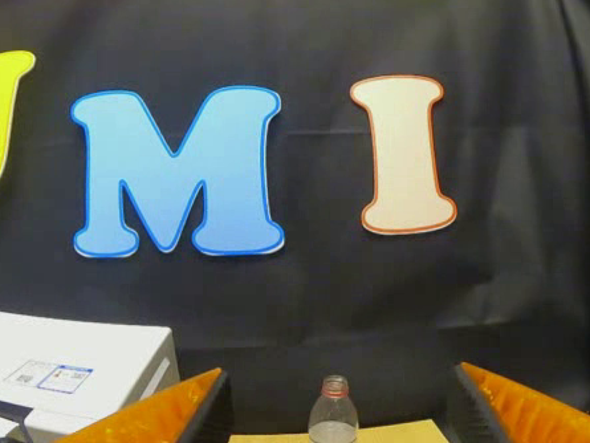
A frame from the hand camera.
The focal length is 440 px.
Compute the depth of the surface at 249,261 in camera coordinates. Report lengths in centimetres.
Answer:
65.0 centimetres
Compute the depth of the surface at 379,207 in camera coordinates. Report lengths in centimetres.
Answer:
66.7 centimetres
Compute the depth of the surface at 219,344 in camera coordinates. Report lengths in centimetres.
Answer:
64.2 centimetres
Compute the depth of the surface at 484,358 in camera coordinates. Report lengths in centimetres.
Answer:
68.0 centimetres
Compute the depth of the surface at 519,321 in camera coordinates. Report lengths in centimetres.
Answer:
67.0 centimetres
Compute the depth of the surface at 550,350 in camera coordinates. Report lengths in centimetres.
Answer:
66.3 centimetres
